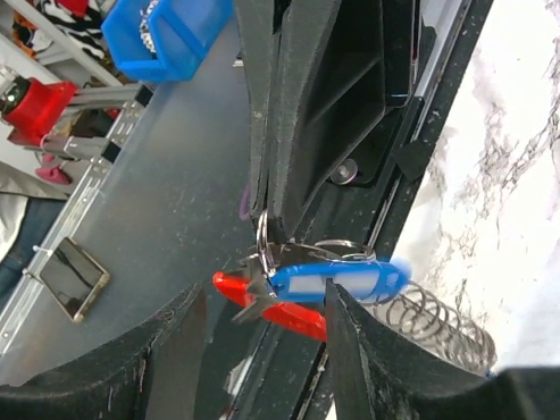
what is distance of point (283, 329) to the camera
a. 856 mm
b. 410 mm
b.
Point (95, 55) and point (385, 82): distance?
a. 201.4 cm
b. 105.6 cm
a.
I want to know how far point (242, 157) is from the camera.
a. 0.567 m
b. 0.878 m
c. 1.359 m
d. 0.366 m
a.
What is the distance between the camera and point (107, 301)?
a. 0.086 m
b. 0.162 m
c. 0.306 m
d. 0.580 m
d.
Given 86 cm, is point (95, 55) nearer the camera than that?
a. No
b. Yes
a.
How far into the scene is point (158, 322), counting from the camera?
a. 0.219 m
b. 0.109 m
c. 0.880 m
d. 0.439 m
b.
